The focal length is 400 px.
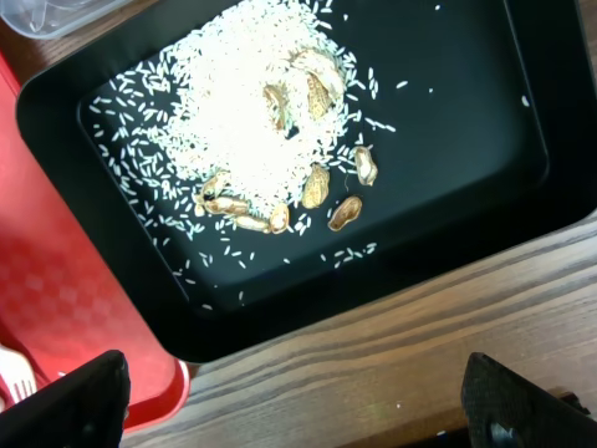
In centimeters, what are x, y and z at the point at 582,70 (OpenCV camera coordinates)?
(13.3, -7.2, 18.8)

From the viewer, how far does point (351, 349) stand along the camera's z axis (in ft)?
0.945

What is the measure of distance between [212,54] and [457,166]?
0.155 metres

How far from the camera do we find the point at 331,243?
259 mm

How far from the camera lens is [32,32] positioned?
0.218m

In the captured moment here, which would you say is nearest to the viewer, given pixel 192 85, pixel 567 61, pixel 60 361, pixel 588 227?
pixel 567 61

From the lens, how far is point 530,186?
0.243 metres

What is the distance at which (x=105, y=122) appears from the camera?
0.787 feet

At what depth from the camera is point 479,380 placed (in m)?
0.087

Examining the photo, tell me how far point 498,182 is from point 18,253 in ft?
1.037

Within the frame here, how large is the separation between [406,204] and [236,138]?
11.0 centimetres

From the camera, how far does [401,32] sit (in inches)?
8.54

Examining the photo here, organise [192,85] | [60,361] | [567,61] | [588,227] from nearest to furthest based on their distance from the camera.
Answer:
[567,61] → [192,85] → [588,227] → [60,361]

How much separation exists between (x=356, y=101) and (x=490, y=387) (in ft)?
0.586

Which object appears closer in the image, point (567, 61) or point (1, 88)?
point (567, 61)

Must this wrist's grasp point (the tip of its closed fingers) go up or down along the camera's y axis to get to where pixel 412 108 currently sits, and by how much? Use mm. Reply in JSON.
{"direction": "up", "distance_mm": 100}

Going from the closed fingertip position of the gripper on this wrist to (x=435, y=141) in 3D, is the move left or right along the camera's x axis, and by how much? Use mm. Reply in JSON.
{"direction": "right", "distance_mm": 81}

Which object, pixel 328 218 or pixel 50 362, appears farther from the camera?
pixel 50 362

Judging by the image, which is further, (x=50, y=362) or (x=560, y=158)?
(x=50, y=362)

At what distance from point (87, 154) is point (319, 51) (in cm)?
14.9

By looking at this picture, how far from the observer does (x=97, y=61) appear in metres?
0.208

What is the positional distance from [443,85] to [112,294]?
0.251m

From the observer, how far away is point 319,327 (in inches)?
11.16

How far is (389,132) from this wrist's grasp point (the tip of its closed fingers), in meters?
0.173

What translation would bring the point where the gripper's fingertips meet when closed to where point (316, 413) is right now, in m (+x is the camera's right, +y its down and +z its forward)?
(0.015, 0.111, 0.214)

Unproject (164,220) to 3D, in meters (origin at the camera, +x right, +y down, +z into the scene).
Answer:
(-0.086, -0.002, 0.259)

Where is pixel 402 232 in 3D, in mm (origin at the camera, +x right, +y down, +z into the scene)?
(66, 5, 255)
